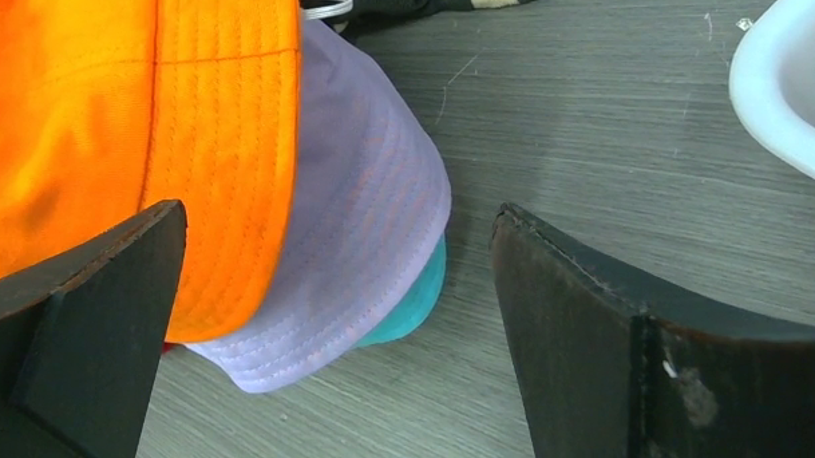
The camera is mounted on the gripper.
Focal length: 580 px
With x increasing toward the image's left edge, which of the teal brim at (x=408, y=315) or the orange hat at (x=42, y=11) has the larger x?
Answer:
the orange hat
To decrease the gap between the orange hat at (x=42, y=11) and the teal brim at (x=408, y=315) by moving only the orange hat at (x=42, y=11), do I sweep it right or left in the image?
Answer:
right
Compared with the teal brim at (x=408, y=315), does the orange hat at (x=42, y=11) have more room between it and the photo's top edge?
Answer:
no
